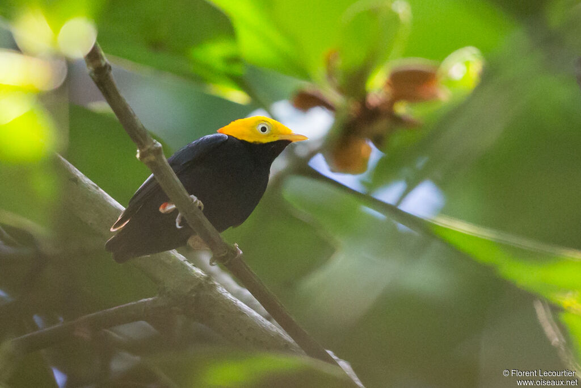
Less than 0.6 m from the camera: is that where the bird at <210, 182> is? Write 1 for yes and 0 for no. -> 1
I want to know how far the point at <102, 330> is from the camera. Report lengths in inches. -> 10.4 in, roughly.
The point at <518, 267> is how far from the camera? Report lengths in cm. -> It's 26.5 cm away.
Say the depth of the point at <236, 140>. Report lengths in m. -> About 0.296 m.
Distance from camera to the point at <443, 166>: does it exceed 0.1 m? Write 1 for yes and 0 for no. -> 1
